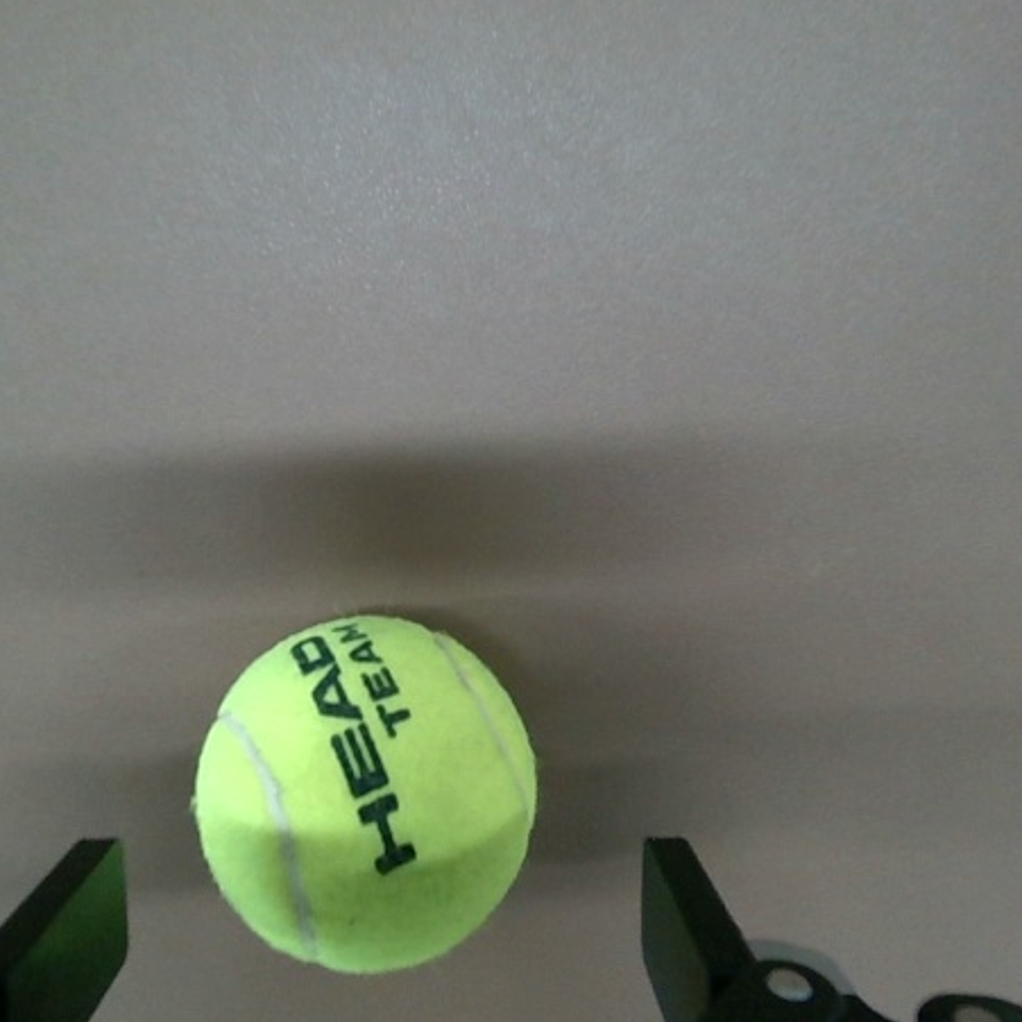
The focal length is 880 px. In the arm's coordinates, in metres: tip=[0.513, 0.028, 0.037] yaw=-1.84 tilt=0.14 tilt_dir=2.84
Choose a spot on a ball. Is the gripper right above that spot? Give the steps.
Ball: pixel (365, 791)
Where the gripper would land: (387, 856)
Error right in the image ≈ -0.002 m
Error up in the image ≈ 0.022 m
Image right, in the arm's axes = (cos(yaw), sin(yaw)) = (cos(-1.84), sin(-1.84)) = (-0.266, -0.964)
Image up, in the arm's axes = (-sin(yaw), cos(yaw)) = (0.964, -0.266)
Move = error right × image right + error up × image up = -0.002 × (-0.266, -0.964) + 0.022 × (0.964, -0.266) = (0.022, -0.004) m
Target = tip + move = (0.513, 0.028) + (0.022, -0.004) = (0.535, 0.024) m
Length of the move = √(0.022² + (-0.004)²) = 0.022 m
Lined up (within 0.02 m)? 0.022 ≥ 0.02, so no
